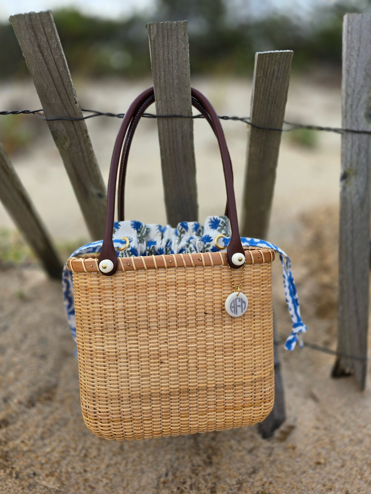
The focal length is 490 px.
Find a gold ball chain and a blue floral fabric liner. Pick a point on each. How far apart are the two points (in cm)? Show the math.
Gold ball chain: pixel (232, 283), depth ≈ 58.5 cm
Blue floral fabric liner: pixel (187, 245), depth ≈ 64.5 cm
Offset in the image plane ≈ 6.9 cm
Depth offset = 64.5 - 58.5 = 6.0 cm
Distance = √(offset in the image plane² + depth offset²) = √(6.9² + 6.0²) = 9.1 cm
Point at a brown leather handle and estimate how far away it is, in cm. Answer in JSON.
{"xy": [114, 167], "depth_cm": 59.4}
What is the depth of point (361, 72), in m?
0.708
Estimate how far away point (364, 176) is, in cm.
74.7
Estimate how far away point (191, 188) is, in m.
0.732
